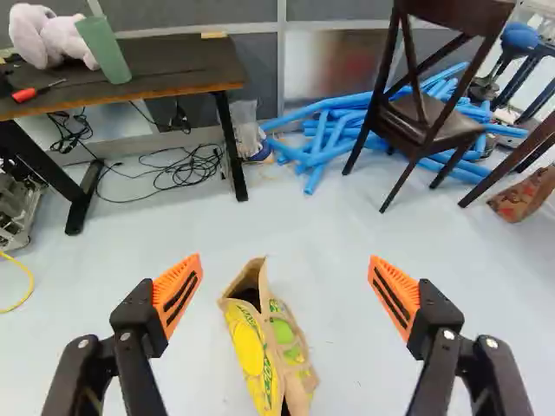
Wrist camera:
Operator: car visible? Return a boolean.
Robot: false
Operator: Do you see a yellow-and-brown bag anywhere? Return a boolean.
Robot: true
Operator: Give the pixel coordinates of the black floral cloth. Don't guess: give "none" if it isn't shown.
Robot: none
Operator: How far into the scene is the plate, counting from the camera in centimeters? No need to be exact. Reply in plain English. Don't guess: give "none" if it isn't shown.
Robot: none
